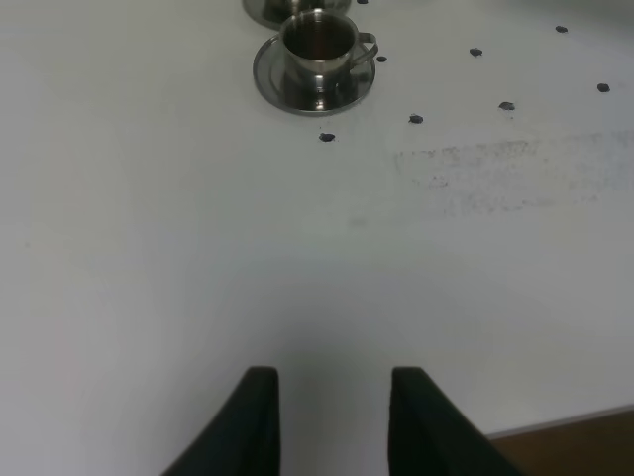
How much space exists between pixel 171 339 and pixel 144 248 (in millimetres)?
78

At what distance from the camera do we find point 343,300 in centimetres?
40.0

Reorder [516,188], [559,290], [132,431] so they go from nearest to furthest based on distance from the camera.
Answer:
[132,431], [559,290], [516,188]

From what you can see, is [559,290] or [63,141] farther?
[63,141]

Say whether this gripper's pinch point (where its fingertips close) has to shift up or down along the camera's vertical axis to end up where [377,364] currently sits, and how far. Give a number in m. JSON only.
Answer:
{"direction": "down", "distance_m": 0.046}

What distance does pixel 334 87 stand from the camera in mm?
506

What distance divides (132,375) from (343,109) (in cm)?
27.4

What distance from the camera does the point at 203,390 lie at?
363 mm

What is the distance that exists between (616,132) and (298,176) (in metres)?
0.263

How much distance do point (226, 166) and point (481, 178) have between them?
20.0cm

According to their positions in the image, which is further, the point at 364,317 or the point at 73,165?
the point at 73,165

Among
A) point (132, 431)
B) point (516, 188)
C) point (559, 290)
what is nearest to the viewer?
point (132, 431)

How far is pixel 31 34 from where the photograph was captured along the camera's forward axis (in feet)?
1.873

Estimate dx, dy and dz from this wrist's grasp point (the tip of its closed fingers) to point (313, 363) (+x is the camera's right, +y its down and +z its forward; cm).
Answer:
(-0.9, 4.5, 25.0)

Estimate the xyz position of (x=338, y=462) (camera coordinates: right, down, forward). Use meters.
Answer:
(0.009, 0.123, 0.337)

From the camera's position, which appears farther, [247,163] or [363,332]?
[247,163]

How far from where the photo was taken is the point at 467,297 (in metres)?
0.401

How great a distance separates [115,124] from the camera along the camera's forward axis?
501mm

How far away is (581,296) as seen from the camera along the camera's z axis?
1.311 feet

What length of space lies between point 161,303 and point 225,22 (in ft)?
1.022

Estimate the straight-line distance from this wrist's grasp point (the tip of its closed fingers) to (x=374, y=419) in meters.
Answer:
0.243

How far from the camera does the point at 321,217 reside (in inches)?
17.51

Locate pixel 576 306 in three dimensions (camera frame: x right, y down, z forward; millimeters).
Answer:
(165, 42, 395)

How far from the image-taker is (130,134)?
0.494m

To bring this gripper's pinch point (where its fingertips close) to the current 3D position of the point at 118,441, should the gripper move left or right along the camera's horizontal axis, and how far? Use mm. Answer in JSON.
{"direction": "left", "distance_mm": 120}

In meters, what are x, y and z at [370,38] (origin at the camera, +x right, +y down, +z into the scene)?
(0.042, -0.174, 0.518)

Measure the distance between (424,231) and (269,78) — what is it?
0.201 metres
